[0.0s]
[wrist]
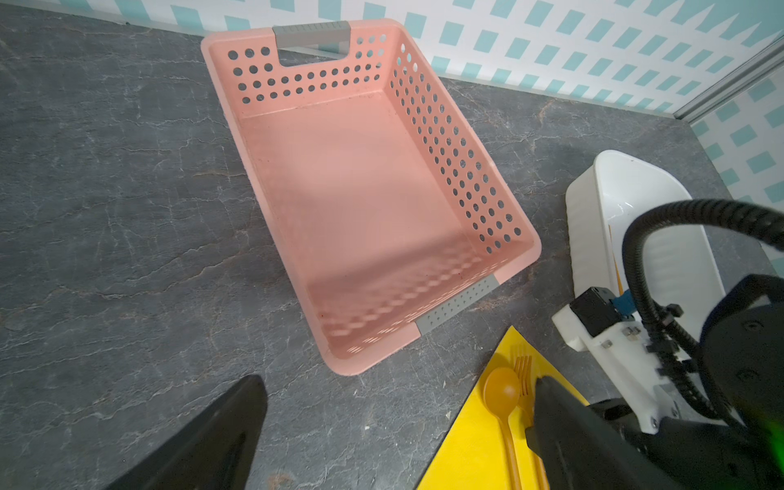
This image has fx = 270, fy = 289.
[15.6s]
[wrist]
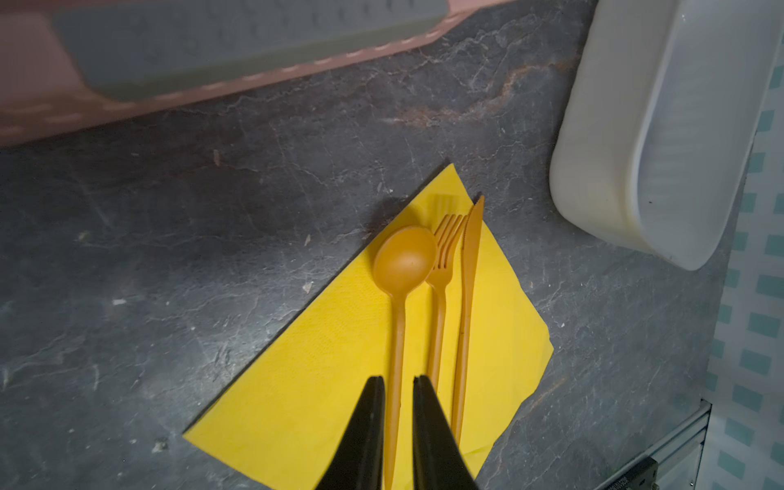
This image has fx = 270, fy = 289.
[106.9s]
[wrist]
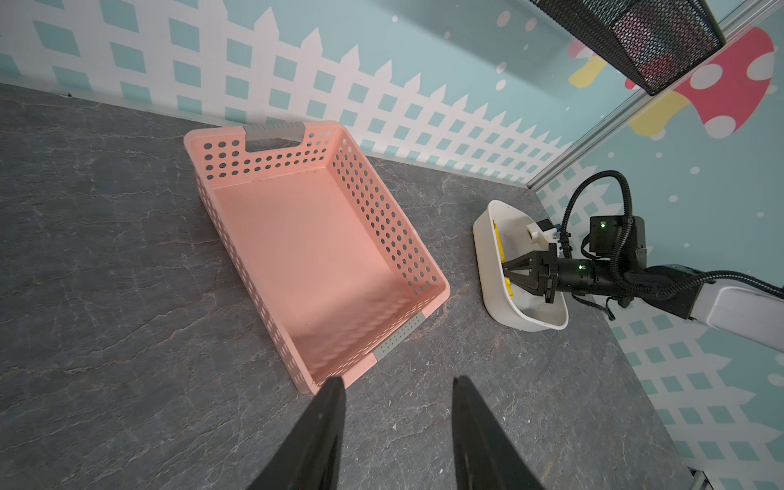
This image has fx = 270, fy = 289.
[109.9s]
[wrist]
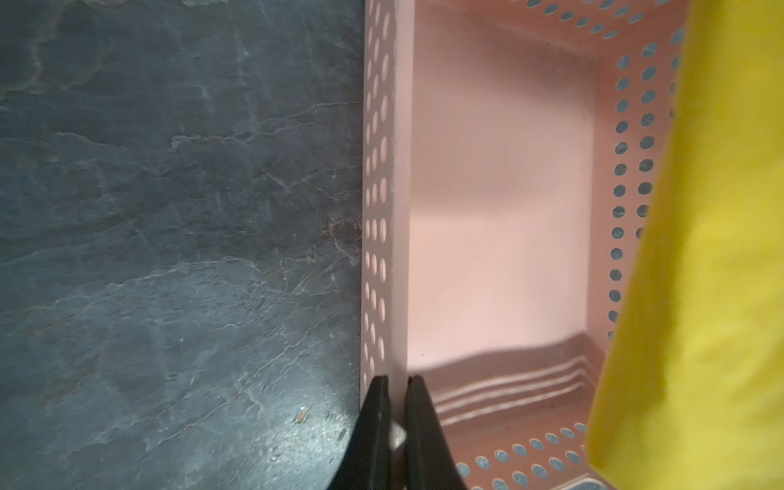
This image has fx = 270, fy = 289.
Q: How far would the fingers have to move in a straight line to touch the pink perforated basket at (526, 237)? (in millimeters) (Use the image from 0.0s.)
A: I'd put it at 211 millimetres.
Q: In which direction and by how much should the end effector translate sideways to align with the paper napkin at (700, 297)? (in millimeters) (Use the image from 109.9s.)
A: Around 68 millimetres right.
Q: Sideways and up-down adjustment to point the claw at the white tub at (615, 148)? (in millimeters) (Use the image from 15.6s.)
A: Needs 134 millimetres right and 58 millimetres up to point at the white tub at (615, 148).
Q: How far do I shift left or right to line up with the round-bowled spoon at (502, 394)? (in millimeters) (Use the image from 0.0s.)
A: 104 millimetres right, more or less.
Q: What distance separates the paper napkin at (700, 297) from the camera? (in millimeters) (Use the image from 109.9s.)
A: I'd estimate 60 millimetres.
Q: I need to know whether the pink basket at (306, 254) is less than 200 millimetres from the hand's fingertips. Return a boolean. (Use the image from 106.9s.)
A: false
